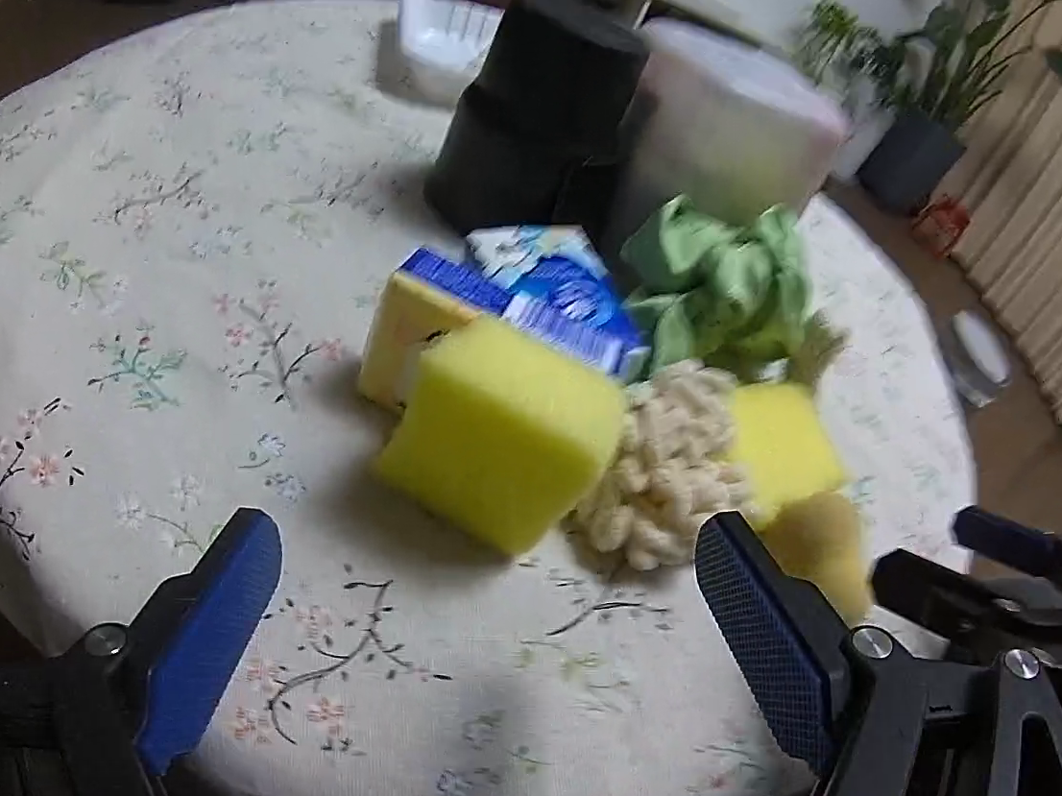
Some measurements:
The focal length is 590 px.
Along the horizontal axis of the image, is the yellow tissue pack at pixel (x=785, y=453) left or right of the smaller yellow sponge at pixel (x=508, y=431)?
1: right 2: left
1
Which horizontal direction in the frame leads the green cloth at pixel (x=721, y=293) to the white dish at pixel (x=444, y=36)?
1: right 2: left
2
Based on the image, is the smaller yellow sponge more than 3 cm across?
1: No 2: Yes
2
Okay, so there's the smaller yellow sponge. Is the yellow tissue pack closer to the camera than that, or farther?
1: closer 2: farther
2
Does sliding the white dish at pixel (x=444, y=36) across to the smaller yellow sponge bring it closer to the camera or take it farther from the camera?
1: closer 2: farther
1
